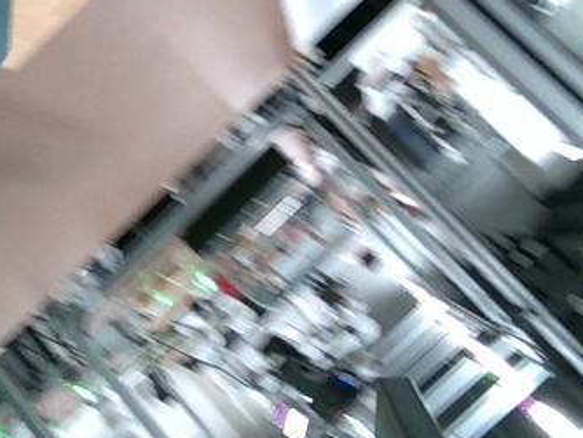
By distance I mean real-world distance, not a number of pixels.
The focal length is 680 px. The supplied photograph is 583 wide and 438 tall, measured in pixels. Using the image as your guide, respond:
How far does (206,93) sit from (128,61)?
17.15 inches

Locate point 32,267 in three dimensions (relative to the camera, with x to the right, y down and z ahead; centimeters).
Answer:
(-59.2, 11.2, 150.6)

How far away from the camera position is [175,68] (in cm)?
119.9

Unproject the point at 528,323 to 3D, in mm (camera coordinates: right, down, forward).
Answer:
(583, 256, 1782)

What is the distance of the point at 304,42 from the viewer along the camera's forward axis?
175.0 centimetres

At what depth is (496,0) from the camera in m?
0.558

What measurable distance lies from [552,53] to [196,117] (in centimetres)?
107.7

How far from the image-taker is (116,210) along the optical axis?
5.373ft

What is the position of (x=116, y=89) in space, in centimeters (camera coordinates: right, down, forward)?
(-28.8, -21.2, 107.5)

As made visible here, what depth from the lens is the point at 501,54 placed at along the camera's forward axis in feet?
1.849

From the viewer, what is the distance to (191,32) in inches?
44.19

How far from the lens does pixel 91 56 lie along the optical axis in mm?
923

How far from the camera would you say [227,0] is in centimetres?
112.9

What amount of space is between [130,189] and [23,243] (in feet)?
1.081

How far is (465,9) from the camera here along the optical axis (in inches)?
22.30
